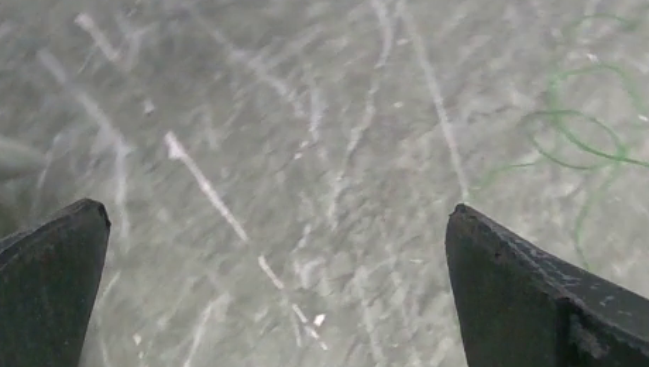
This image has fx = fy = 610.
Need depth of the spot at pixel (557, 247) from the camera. 50.4cm.
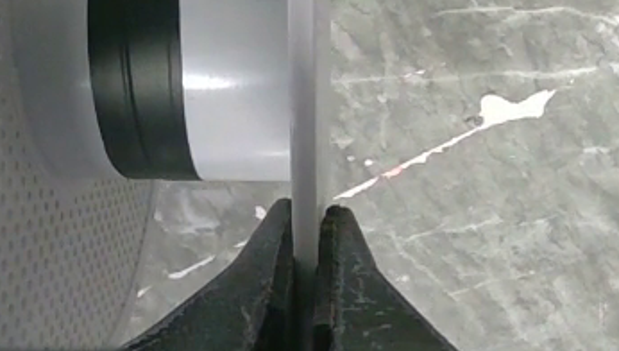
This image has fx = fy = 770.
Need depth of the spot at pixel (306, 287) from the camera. 10.4cm.
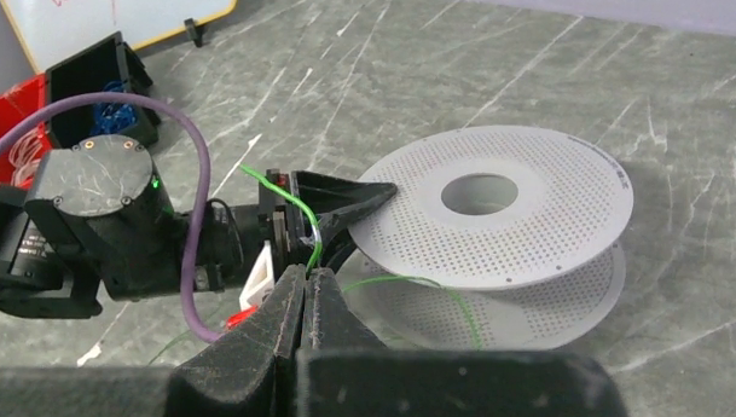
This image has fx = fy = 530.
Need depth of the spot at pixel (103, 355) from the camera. 51.2cm.
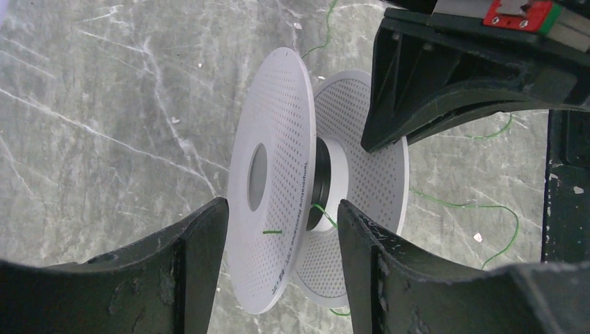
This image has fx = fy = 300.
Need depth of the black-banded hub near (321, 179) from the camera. 21.9cm.
